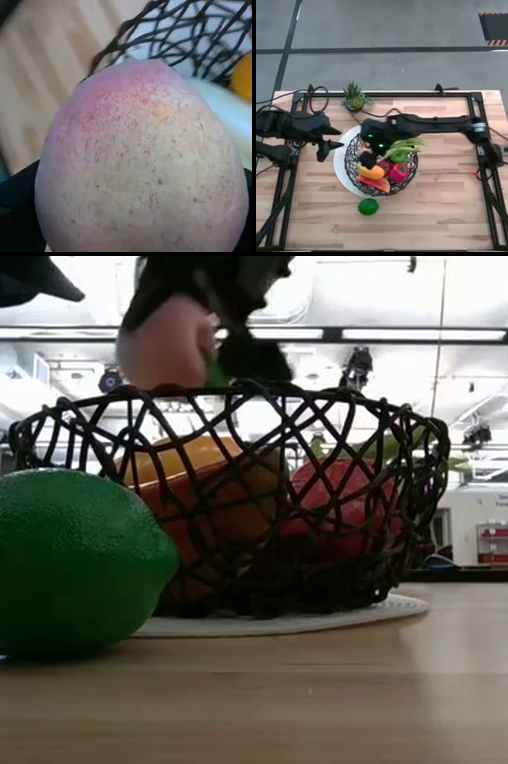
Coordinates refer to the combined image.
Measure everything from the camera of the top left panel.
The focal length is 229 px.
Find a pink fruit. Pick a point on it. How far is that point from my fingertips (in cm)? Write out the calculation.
Where the fingertips would meet: pixel (136, 165), depth: about 10.9 cm
Pink fruit: pixel (144, 161), depth: about 6.0 cm
Ahead = object depth - fingertip depth = 6.0 - 10.9 = -4.9 cm
Right of the fingertips: about -0.3 cm
Down from the fingertips: about -0.9 cm
Straight-line distance = sqrt(ahead^2 + right^2 + down^2) = sqrt((-4.9)^2 + (-0.3)^2 + (-0.9)^2) = 5.0 cm
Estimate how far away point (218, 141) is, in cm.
6.6
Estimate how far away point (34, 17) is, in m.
0.396
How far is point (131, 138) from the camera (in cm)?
6.1
